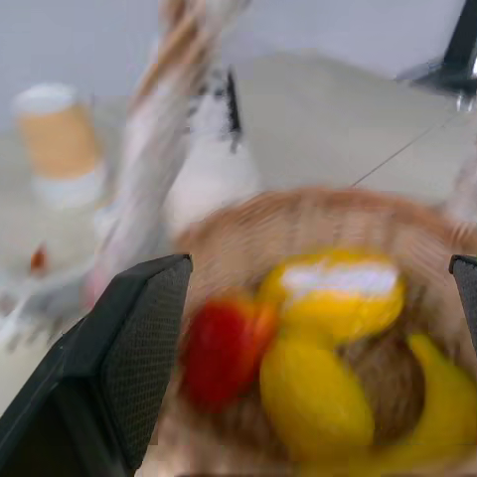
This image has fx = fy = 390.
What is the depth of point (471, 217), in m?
0.222
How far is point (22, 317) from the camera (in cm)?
27.0
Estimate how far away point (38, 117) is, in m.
0.360
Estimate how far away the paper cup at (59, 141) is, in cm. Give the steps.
Real size: about 12.2 cm
Opposite edges: (44, 83), (76, 206)
Size in the image = sqrt((76 - 44)^2 + (206 - 83)^2) = 127 px
Distance = focal length * real size / size in the image = 390 * 12.2 / 127 = 37.5 cm
